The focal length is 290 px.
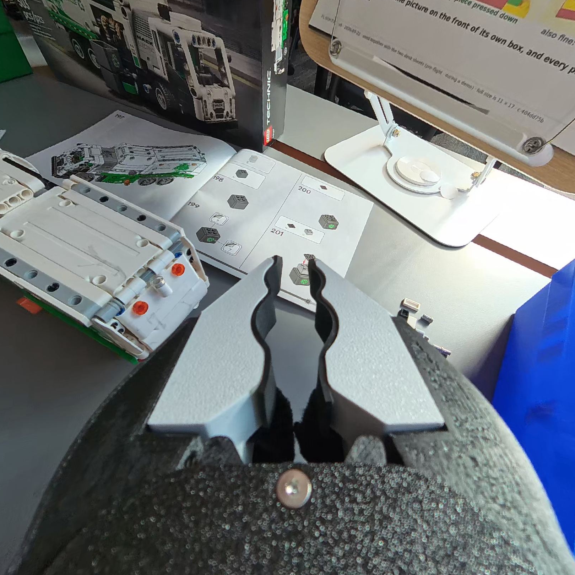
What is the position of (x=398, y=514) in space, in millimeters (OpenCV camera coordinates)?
(18, 37, 45)

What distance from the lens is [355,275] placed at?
29.1 cm

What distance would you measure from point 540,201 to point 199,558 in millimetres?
520

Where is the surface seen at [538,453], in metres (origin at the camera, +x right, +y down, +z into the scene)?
(0.136, 0.090, 0.148)

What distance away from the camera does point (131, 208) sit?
0.641 feet

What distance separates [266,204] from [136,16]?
0.813 ft

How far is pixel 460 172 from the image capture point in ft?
1.295

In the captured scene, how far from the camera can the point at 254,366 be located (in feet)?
0.255

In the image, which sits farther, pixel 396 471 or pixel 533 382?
pixel 533 382

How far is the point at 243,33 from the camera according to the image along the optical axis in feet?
0.960

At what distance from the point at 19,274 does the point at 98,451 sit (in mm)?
152

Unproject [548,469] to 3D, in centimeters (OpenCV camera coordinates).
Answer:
(13.0, 9.0, 13.5)

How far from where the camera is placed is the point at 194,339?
0.088 m

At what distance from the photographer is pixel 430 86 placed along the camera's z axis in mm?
241

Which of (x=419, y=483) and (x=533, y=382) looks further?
(x=533, y=382)

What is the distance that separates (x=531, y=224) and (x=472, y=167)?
120mm

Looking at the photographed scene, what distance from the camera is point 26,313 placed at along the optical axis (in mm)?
247

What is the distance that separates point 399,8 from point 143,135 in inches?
12.61

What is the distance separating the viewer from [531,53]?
20.3 centimetres

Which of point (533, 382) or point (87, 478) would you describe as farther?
point (533, 382)

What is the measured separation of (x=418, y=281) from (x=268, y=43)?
29.2 cm
